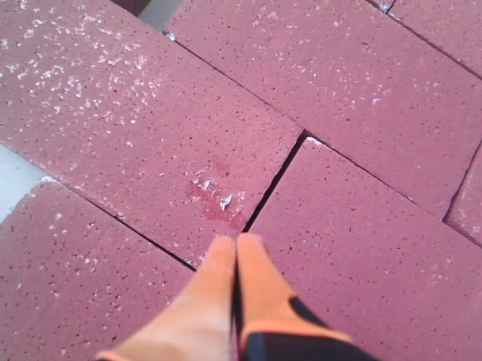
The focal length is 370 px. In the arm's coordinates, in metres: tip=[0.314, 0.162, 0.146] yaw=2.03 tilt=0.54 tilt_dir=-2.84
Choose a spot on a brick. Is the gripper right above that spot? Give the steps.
Brick: at (384, 271)
Where the gripper would land: (217, 247)
Error right in the image ≈ 0.111 m
Error up in the image ≈ -0.015 m
Image right, in the arm's axes = (cos(yaw), sin(yaw)) = (cos(2.03), sin(2.03)) = (-0.443, 0.896)
Image up, in the arm's axes = (-sin(yaw), cos(yaw)) = (-0.896, -0.443)
Move = error right × image right + error up × image up = 0.111 × (-0.443, 0.896) + (-0.015) × (-0.896, -0.443) = (-0.036, 0.106) m
Target = tip + move = (0.314, 0.162) + (-0.036, 0.106) = (0.278, 0.268) m
Distance to move = √((-0.036)² + 0.106²) = 0.112 m
Lined up (within 0.02 m)? 0.112 ≥ 0.02, so no
